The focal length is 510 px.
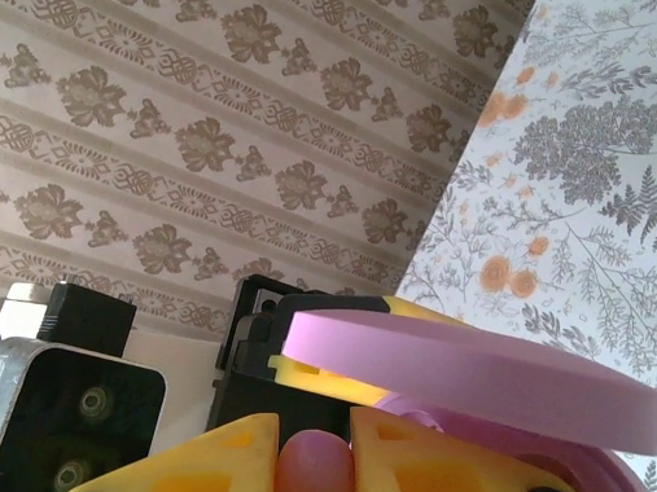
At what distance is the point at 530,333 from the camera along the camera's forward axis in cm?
47.5

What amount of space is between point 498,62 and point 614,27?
0.720 ft

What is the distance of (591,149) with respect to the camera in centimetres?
48.4

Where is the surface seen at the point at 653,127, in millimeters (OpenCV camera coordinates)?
(276, -101, 436)

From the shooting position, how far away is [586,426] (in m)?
0.067

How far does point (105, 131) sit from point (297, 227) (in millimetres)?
266

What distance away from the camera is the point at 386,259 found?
74.9 cm

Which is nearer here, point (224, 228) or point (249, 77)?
point (249, 77)

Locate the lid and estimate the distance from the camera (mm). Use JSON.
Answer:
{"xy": [472, 372], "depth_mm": 68}

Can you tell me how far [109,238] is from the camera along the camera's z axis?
604mm

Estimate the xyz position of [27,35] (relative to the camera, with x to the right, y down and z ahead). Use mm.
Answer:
(-317, -222, 514)

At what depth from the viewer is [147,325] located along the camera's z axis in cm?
65.1

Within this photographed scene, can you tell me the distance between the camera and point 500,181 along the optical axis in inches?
22.64

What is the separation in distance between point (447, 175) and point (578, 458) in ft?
2.251

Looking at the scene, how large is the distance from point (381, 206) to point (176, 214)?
0.923 ft

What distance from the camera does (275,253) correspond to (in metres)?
0.686

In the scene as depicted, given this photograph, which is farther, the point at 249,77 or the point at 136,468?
the point at 249,77

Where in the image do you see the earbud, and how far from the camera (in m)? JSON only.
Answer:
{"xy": [315, 482], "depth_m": 0.079}

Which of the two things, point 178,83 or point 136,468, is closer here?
point 136,468
